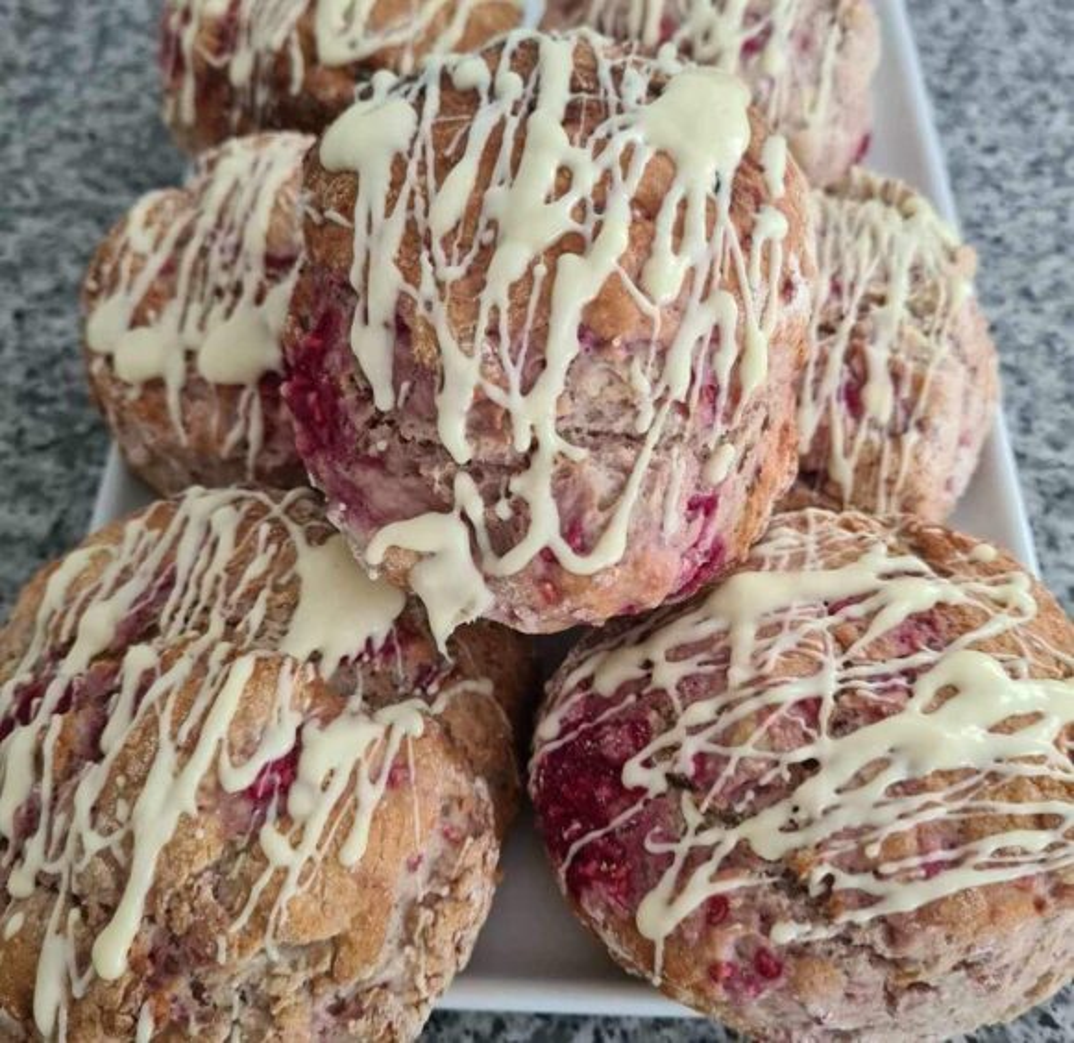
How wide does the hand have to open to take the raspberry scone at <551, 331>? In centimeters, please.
8.3 cm
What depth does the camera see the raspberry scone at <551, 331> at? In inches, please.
10.5 in
